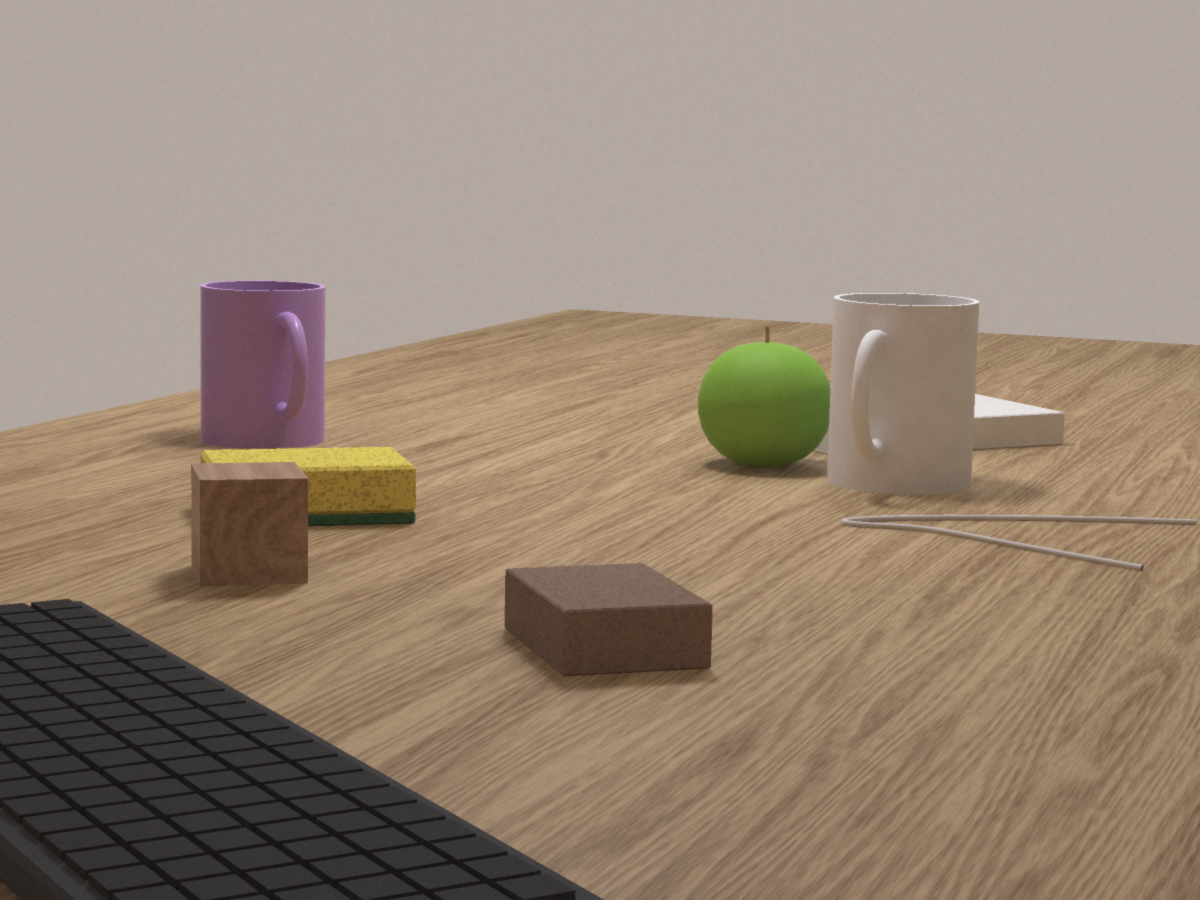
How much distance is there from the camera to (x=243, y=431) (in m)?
1.544

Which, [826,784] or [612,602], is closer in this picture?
[826,784]

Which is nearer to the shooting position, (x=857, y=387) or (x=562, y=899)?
(x=562, y=899)

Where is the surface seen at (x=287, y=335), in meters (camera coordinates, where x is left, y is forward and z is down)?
(0.195, 1.540, -0.072)

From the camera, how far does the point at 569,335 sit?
7.447ft

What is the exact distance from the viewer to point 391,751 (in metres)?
0.861

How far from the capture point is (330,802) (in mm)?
741

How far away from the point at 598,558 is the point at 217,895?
0.574 meters

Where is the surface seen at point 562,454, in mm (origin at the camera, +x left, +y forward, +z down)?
(24, 1551, 3)

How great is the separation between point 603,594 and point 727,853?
257 millimetres

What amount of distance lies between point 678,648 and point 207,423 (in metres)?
0.644

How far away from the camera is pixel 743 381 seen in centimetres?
148.0

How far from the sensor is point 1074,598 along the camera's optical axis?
1146 mm

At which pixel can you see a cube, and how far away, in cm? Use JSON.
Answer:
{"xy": [249, 523], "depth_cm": 113.1}

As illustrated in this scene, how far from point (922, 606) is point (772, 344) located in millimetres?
408

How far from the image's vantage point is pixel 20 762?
0.782 metres

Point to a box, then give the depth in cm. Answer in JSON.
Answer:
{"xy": [607, 619], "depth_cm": 97.6}

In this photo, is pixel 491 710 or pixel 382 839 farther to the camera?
pixel 491 710

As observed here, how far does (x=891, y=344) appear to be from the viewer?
1416 mm
